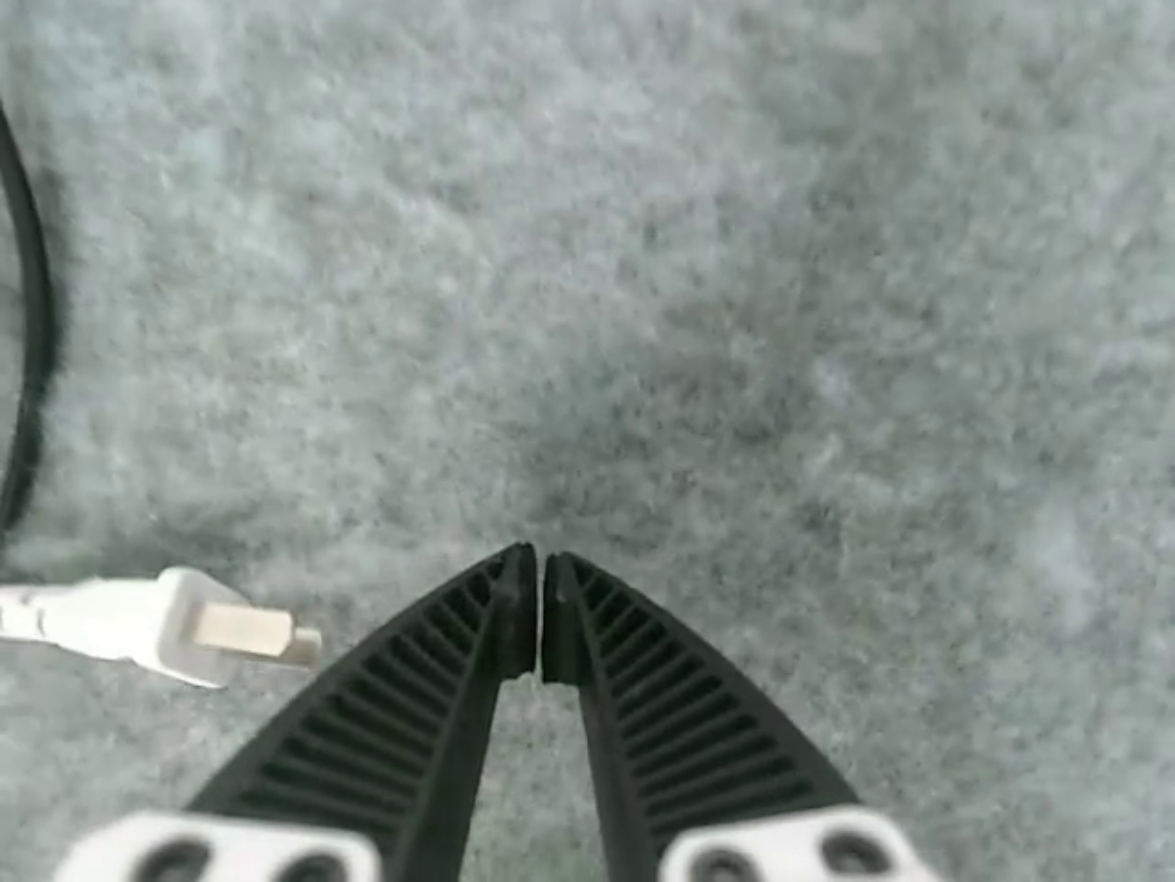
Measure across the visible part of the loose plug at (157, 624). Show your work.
True size ~ 1.5 cm
Edges: (147, 670), (171, 568)
Size in the image = sqrt((171 - 147)**2 + (670 - 568)**2) = 105 px
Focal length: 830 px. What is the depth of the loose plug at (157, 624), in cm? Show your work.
Distance = focal length * true size / size in the image = 830 * 1.5 / 105 = 11.9 cm
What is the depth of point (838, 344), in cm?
13.7
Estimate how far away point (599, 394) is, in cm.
13.7
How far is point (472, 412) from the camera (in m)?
0.137
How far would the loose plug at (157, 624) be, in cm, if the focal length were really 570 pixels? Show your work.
Distance = focal length * true size / size in the image = 570 * 1.5 / 105 = 8.1 cm
